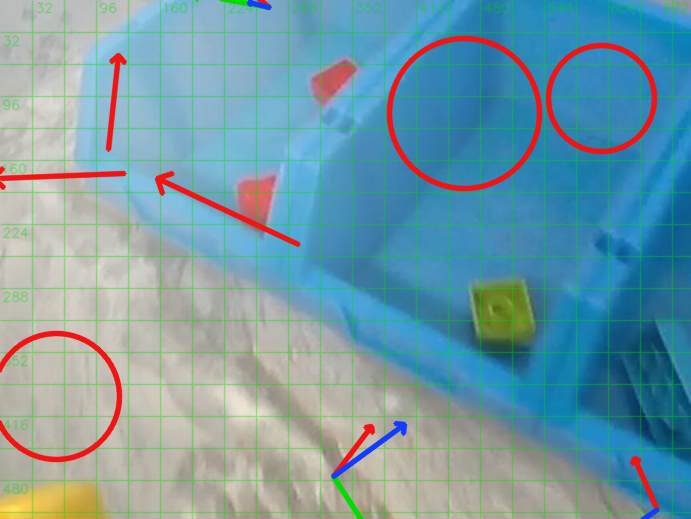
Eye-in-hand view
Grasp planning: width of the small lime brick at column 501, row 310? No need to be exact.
I'd estimate 34 millimeters.

